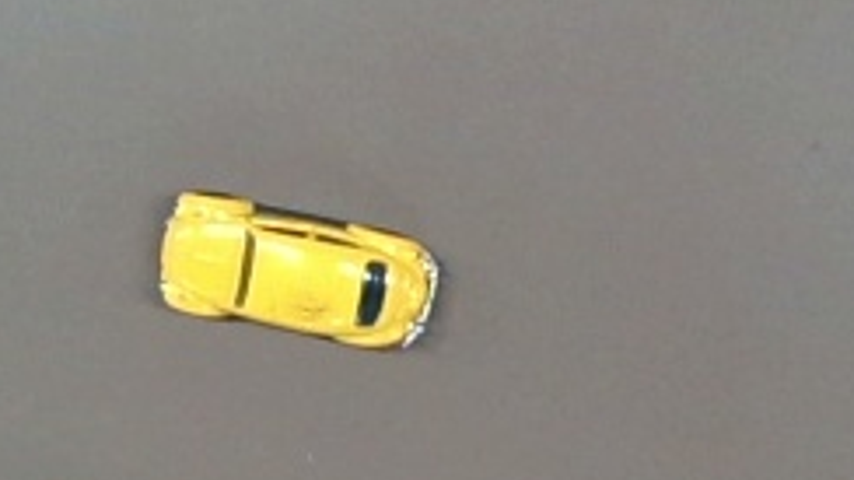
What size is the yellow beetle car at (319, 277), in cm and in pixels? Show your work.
Real size: about 10.7 cm
Edge pixels: (162, 245), (433, 300)
Size in pixels = sqrt((433 - 162)^2 + (300 - 245)^2) = 277 px
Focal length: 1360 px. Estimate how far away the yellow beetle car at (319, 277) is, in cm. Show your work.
Distance = focal length * real size / size in pixels = 1360 * 10.7 / 277 = 52.5 cm
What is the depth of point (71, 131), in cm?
55.0
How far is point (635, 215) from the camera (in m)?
0.548
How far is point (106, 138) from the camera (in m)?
0.550
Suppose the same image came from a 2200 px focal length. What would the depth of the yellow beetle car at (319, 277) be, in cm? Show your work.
Distance = focal length * real size / size in pixels = 2200 * 10.7 / 277 = 85.0 cm
